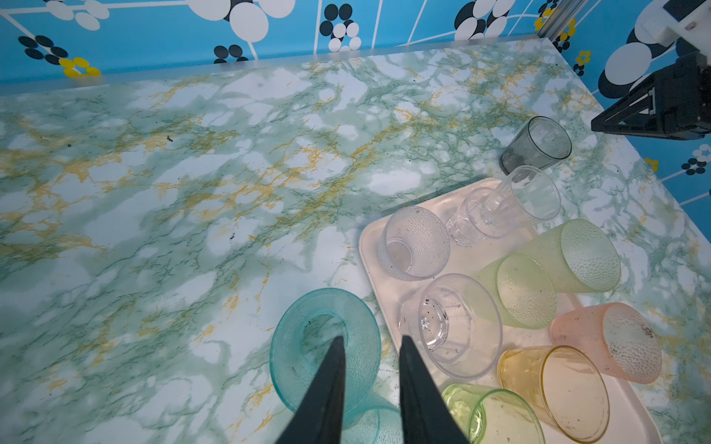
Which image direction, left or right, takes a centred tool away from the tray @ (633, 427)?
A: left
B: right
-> A: left
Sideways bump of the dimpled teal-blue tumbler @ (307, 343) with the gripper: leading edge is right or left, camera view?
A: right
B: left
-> B: left
